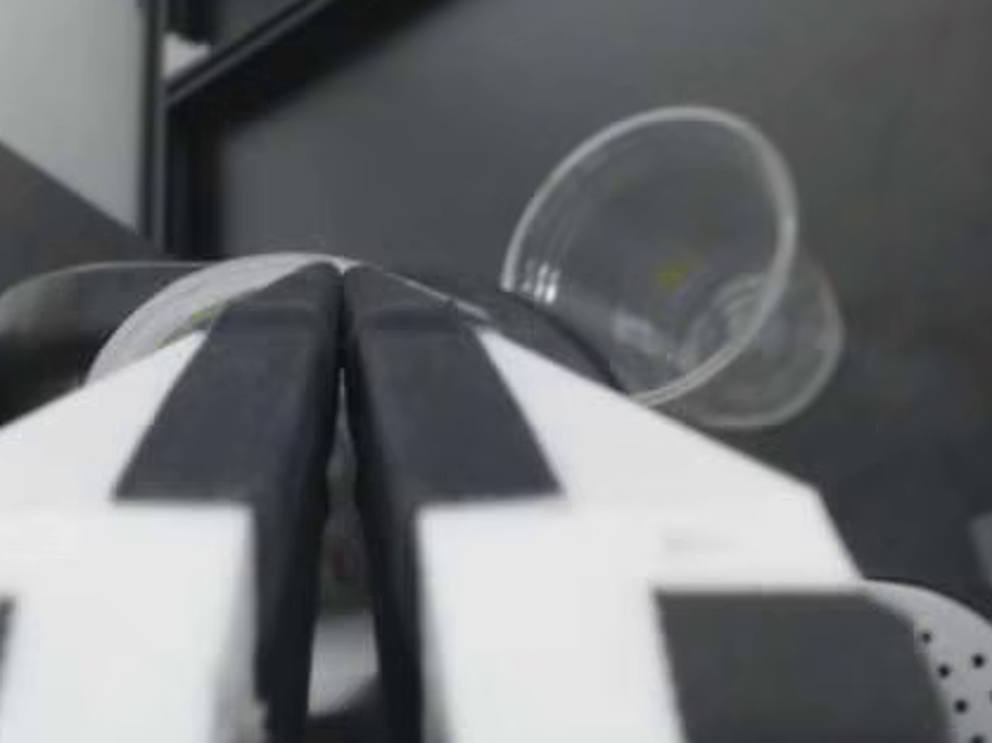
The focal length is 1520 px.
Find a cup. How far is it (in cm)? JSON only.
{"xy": [682, 259], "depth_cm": 46.8}
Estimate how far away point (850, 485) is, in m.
0.420
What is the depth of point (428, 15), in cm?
62.0
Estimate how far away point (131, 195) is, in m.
0.679
